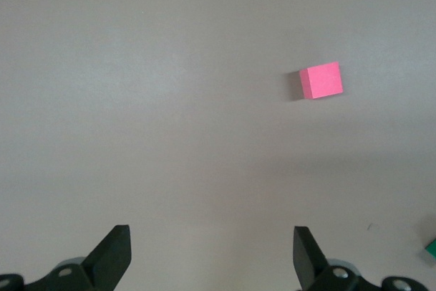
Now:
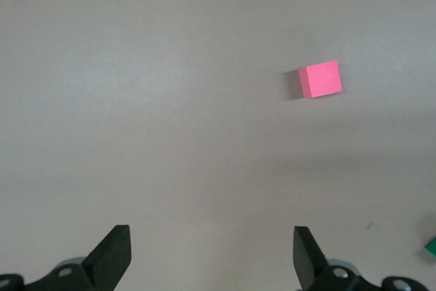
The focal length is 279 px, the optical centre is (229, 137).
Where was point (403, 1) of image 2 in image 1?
[404, 3]
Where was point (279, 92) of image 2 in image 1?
[280, 93]
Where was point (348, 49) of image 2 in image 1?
[349, 50]
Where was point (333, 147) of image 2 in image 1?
[334, 148]
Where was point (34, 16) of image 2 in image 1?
[36, 16]
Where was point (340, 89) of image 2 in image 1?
[341, 90]
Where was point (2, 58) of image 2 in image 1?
[4, 58]
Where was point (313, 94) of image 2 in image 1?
[314, 96]
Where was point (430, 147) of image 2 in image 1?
[430, 148]
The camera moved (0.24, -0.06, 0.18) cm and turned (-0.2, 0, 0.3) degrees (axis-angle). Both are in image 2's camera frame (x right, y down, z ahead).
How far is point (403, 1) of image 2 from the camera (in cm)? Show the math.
Same point in image 1: (404, 3)
Lens distortion: small
Without the rotation = (404, 3) rotated by (0.2, 0, -0.3) degrees = (404, 1)
Parallax in x = 404 - 403 = 1 px, too small to triangulate
Estimated depth ≈ 55.5 cm
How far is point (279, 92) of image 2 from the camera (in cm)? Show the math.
Same point in image 1: (280, 93)
Lens distortion: small
Without the rotation = (280, 93) rotated by (0.2, 0, -0.3) degrees = (280, 92)
Parallax in x = 280 - 279 = 1 px, too small to triangulate
Estimated depth ≈ 58.1 cm
